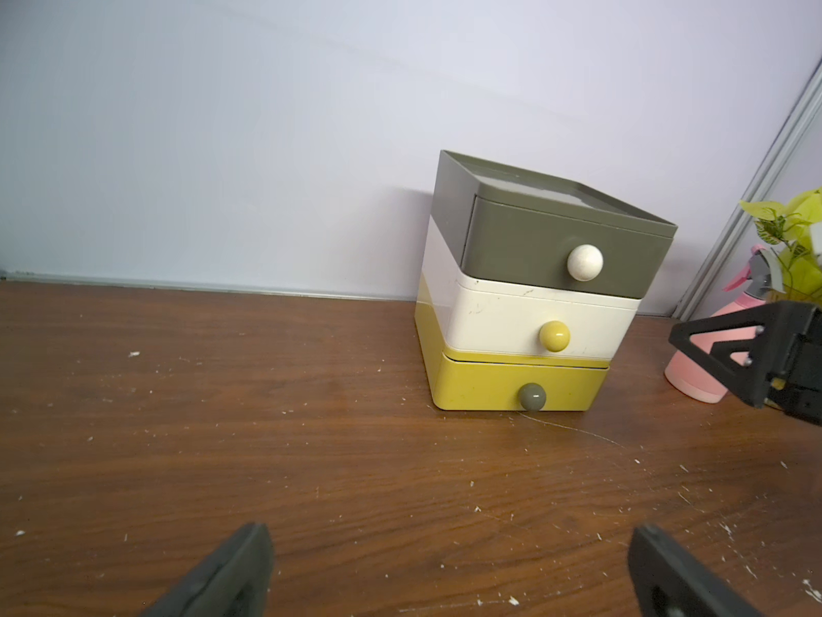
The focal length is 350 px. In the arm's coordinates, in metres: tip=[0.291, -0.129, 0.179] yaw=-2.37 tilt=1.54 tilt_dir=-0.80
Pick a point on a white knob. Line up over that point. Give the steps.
White knob: pixel (585, 262)
Spot straight below the gripper: below the image
Gap right in the image ≈ 0.106 m
Gap up in the image ≈ 0.226 m
Image right, in the arm's axes = (cos(yaw), sin(yaw)) = (cos(-2.37), sin(-2.37)) = (-0.717, -0.697)
Image up, in the arm's axes = (-sin(yaw), cos(yaw)) = (0.697, -0.717)
Move = gap right * image right + gap up * image up = 0.106 * (-0.717, -0.697) + 0.226 * (0.697, -0.717) = (0.082, -0.236) m
New position = tip + move = (0.291, -0.129) + (0.082, -0.236) = (0.373, -0.365) m
Distance to move = sqrt(0.082^2 + (-0.236)^2) = 0.250 m
Lined up before moving (within 0.02 m)? 0.250 >= 0.02, so no
